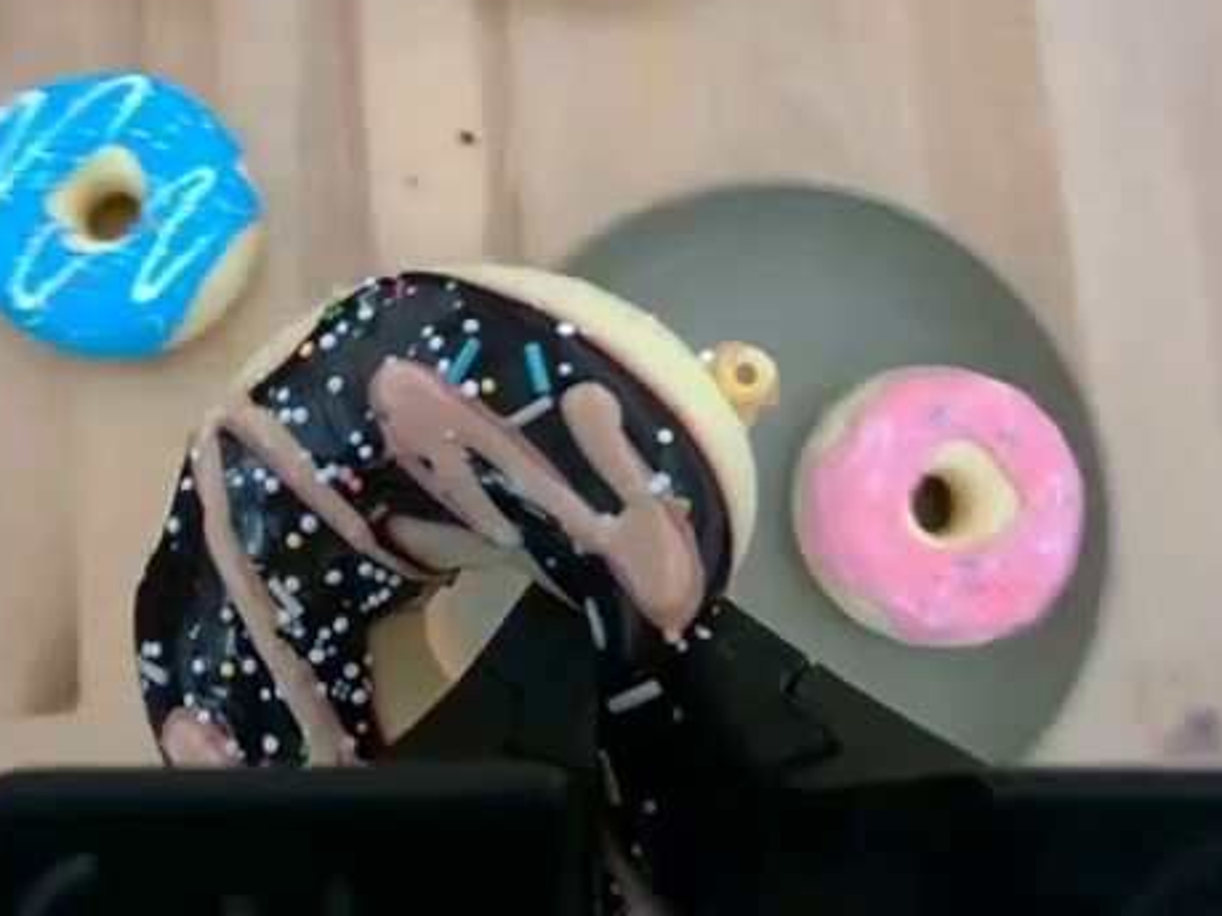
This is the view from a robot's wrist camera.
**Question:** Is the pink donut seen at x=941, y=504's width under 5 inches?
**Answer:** yes

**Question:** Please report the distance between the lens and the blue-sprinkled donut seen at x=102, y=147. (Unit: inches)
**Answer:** 9.5 inches

